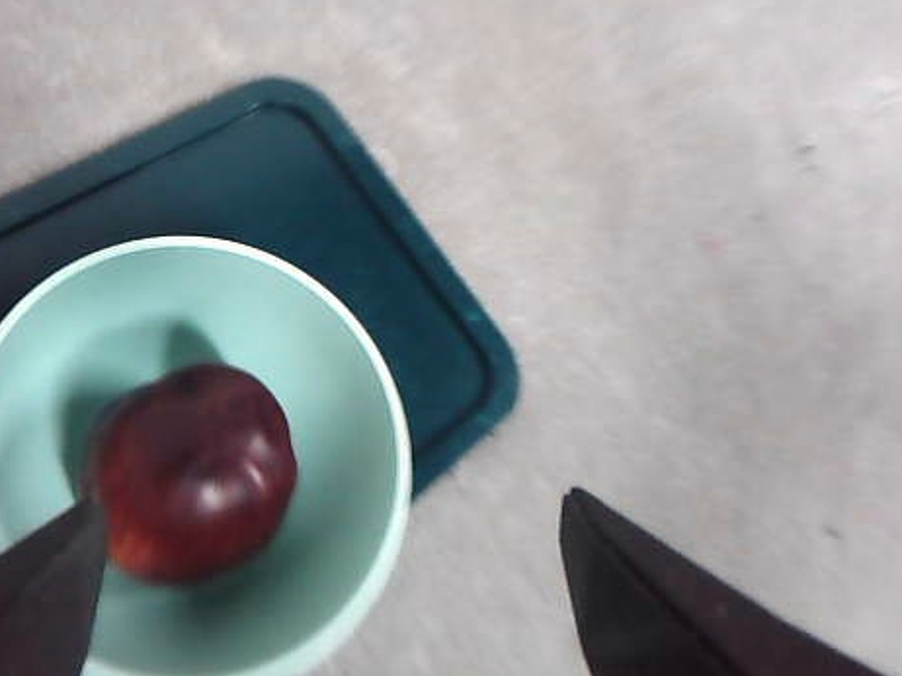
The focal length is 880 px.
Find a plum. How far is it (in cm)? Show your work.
Location: (194, 471)
Endpoints: (172, 374), (219, 573)
Size in pixels = √((219 − 172)² + (573 − 374)²) = 204 px
Real size ≈ 5.6 cm
Distance = focal length × real size ÷ size in pixels = 880 × 5.6 ÷ 204 = 24.2 cm
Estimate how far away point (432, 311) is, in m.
0.34
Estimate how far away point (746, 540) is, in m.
0.36
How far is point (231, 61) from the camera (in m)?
0.36
